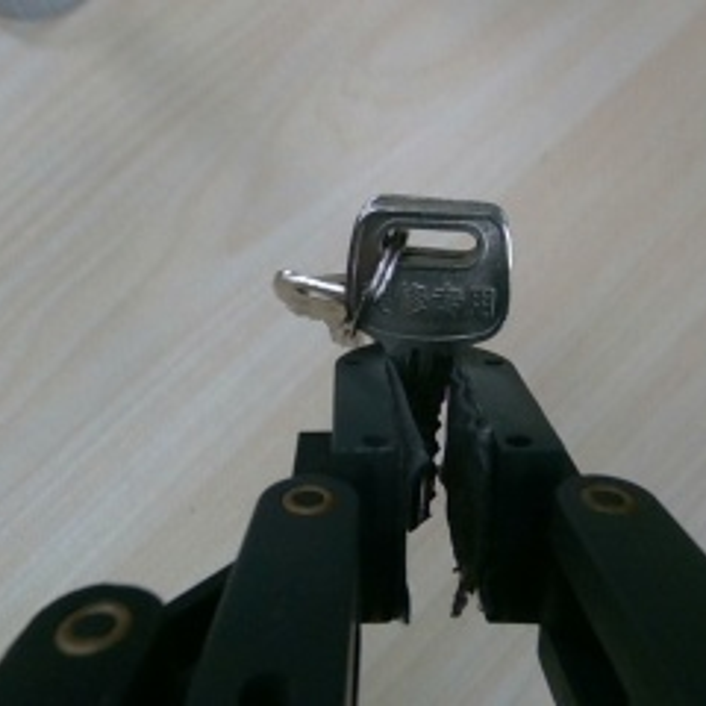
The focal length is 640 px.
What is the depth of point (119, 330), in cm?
21.9
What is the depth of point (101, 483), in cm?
20.9
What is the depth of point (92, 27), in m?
0.239
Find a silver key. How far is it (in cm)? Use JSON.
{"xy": [433, 301], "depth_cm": 11.0}
